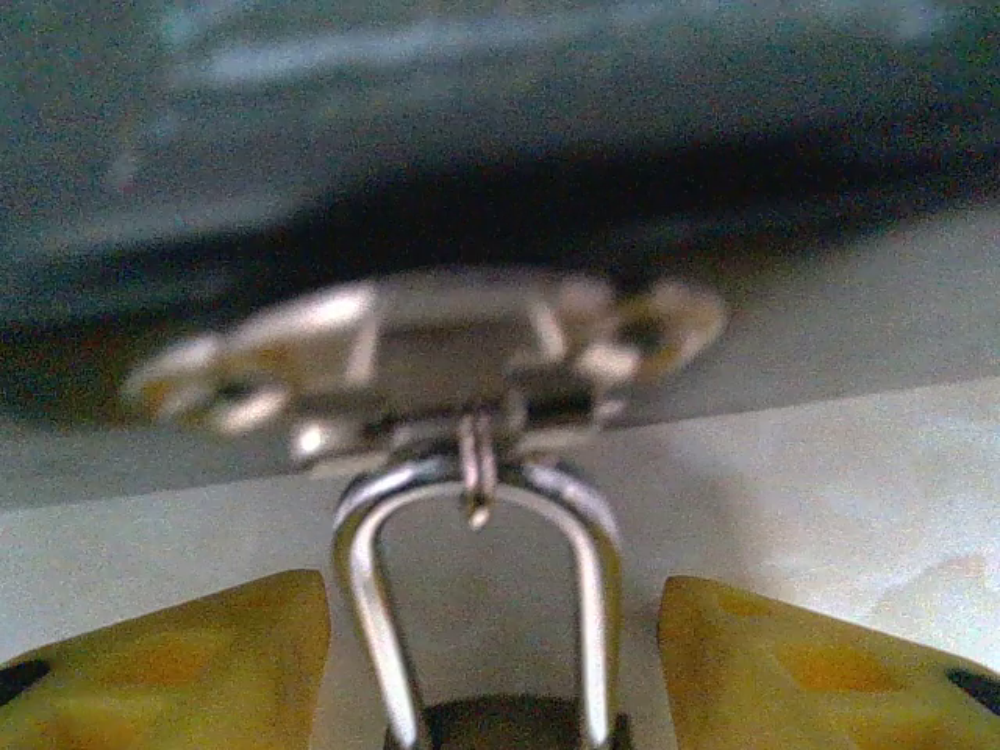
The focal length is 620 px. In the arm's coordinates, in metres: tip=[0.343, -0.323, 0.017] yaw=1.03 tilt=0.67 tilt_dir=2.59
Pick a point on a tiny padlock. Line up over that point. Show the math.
Tiny padlock: pixel (503, 724)
Where the gripper would land: (494, 601)
Gap right in the image ≈ 0.002 m
Gap up in the image ≈ -0.016 m
Image right, in the arm's axes = (cos(yaw), sin(yaw)) = (cos(1.03), sin(1.03)) = (0.515, 0.857)
Image up, in the arm's axes = (-sin(yaw), cos(yaw)) = (-0.857, 0.515)
Move = gap right × image right + gap up × image up = 0.002 × (0.515, 0.857) + (-0.016) × (-0.857, 0.515) = (0.015, -0.007) m
New position = tip + move = (0.343, -0.323) + (0.015, -0.007) = (0.358, -0.330) m
Length of the move = √(0.015² + (-0.007)²) = 0.017 m
Lined up before moving (within 0.02 m)? 0.017 < 0.02, so yes
